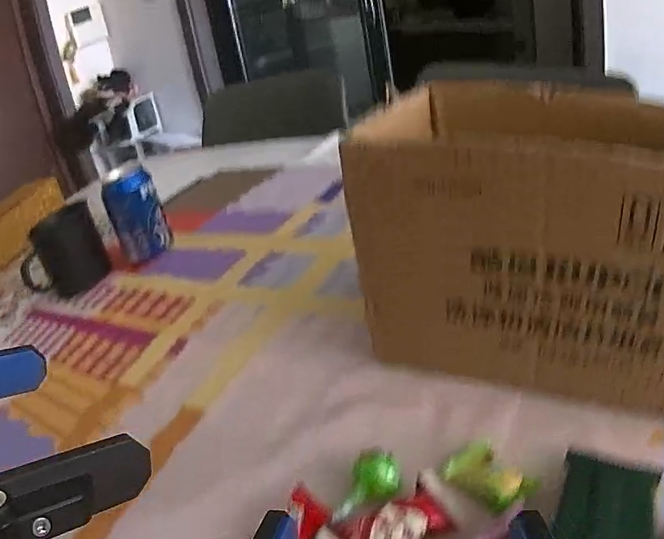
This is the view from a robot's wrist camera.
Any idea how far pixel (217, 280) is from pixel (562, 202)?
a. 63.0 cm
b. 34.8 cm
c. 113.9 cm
b. 34.8 cm
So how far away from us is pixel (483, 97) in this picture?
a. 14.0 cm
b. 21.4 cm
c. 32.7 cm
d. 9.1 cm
c. 32.7 cm
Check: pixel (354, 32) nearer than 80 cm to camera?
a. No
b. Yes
a. No
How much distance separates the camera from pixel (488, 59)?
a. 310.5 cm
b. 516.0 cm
a. 310.5 cm
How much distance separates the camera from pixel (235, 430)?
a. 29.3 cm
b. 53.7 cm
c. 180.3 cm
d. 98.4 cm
a. 29.3 cm
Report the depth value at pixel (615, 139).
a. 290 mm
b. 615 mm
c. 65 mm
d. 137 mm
a. 290 mm
